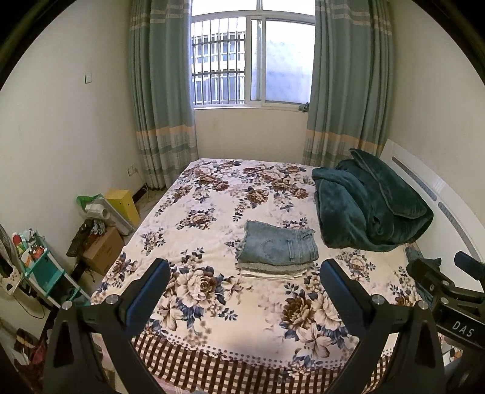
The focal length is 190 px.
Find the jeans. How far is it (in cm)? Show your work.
Position in the image: (266, 244)
Opposite edges: (242, 240), (317, 248)
Apparent span = √((317 - 242)² + (248 - 240)²) = 75 px
True span ≈ 30.2 cm
Distance = focal length × true span / apparent span = 190 × 30.2 / 75 = 76.5 cm
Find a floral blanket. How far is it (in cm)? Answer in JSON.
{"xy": [221, 331], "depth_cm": 55.7}
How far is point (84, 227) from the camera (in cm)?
111.9
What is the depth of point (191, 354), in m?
0.470
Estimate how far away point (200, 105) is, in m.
1.793
